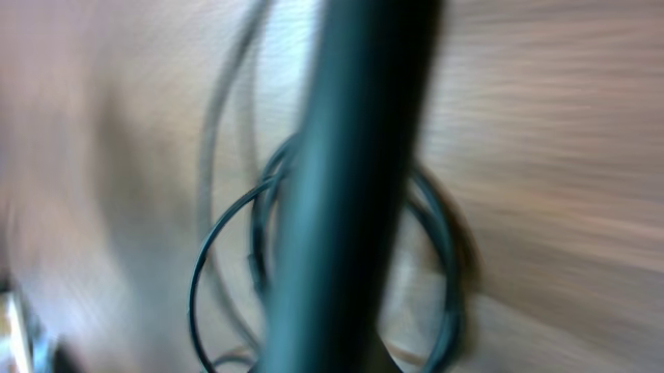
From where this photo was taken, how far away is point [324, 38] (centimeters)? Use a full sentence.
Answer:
The estimated depth of point [324, 38] from the camera is 11.5 cm.
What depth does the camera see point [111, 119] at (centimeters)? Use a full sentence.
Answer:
The estimated depth of point [111, 119] from the camera is 24.3 cm.
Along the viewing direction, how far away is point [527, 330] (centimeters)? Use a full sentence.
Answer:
Judging by eye, point [527, 330] is 9.0 cm from the camera.
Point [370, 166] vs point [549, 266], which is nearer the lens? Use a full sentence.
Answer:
Of point [370, 166] and point [549, 266], the shallower in depth is point [549, 266].
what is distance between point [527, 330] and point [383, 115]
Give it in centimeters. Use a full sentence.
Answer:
As the crow flies, point [527, 330] to point [383, 115] is 7.5 cm.
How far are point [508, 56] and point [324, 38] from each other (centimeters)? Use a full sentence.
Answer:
A straight line from point [508, 56] to point [324, 38] would be 5.9 cm long.
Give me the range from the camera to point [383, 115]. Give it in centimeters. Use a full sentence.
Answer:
Along the camera's viewing axis, point [383, 115] is 11.0 cm out.
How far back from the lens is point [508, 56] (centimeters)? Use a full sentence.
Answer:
In this image, the depth of point [508, 56] is roughly 8.3 cm.
